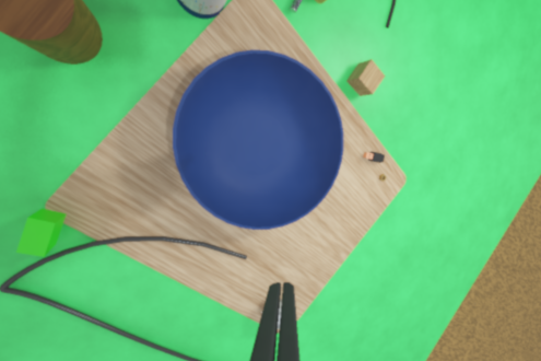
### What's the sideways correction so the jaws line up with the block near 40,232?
left 226 mm

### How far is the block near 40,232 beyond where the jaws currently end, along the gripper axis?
124 mm

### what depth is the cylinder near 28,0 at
175 mm

